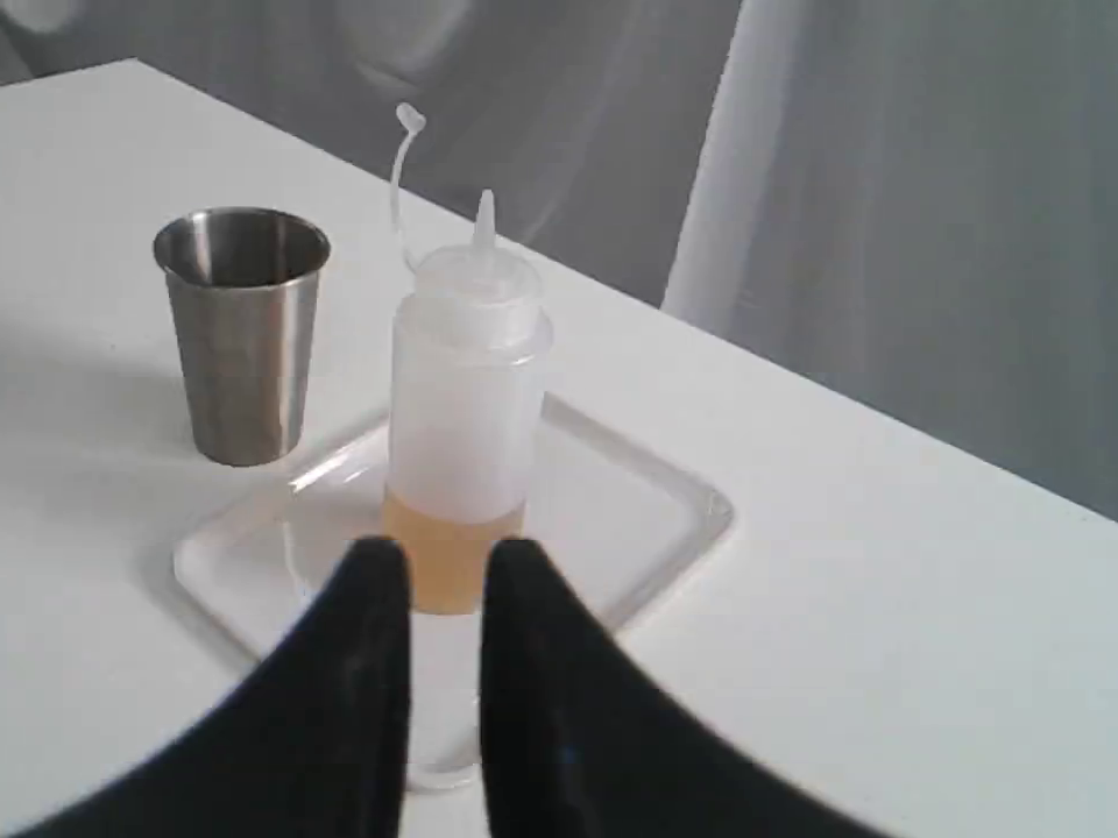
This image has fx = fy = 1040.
Edge to edge, the cup spans 7 cm.
From the camera's viewpoint, the closer of the cup and the bottle is the bottle.
Tip to tip, the cup measures about 14 cm.
